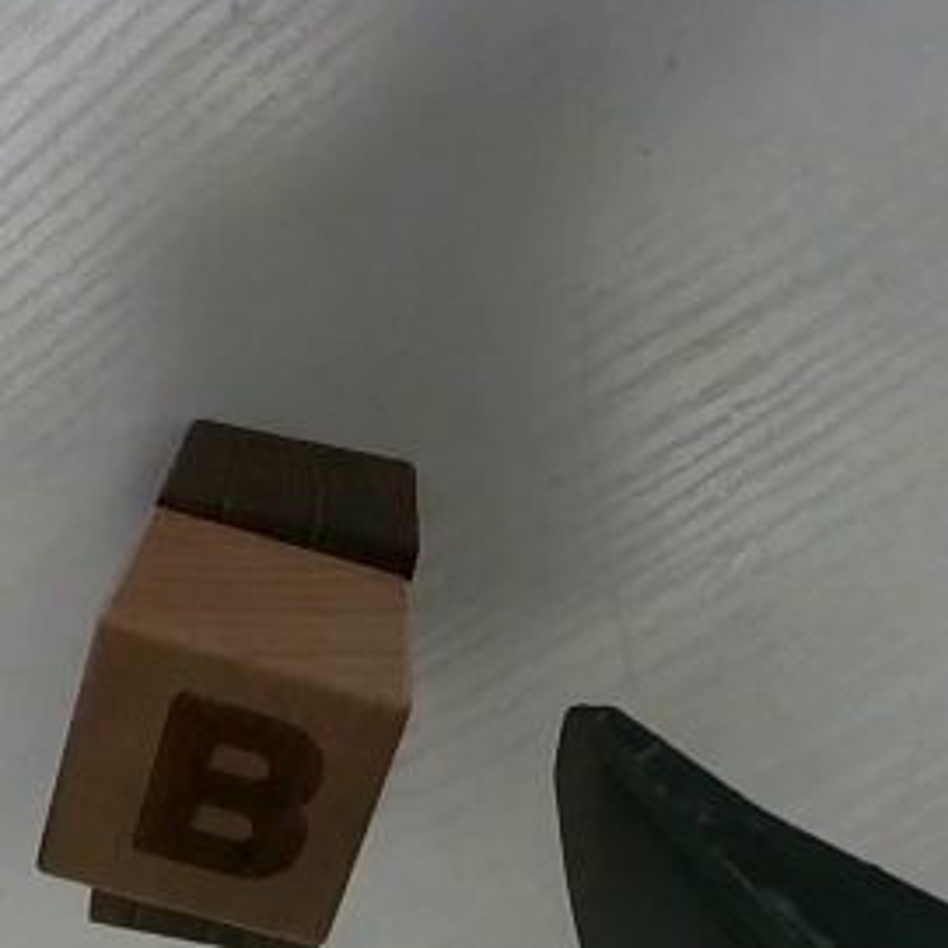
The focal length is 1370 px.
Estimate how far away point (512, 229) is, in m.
0.165
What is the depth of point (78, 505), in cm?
18.2
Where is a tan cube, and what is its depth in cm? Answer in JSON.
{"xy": [246, 694], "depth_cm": 12.5}
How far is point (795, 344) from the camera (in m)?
0.168
